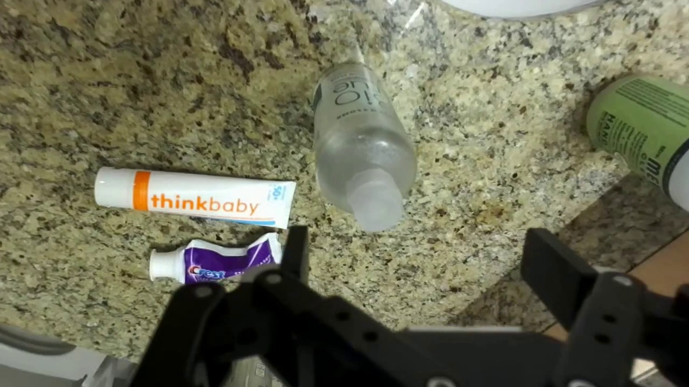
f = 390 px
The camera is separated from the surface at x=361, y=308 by 47.1 cm.
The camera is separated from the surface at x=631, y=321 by 9.1 cm.
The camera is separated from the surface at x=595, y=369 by 7.4 cm.
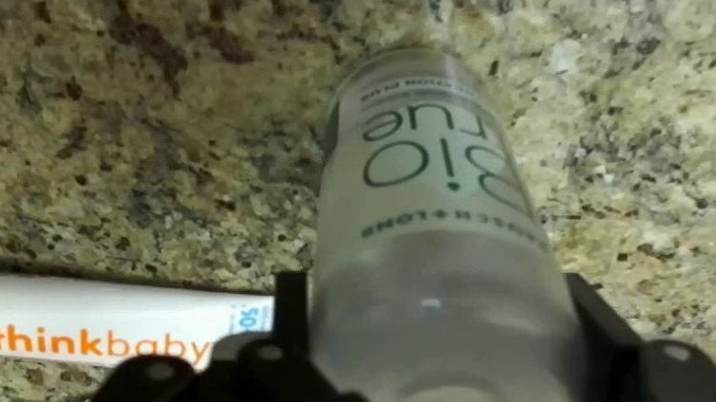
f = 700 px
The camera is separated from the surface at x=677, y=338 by 29.8 cm.
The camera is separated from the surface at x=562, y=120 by 24.6 cm.
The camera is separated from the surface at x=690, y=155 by 25.3 cm.
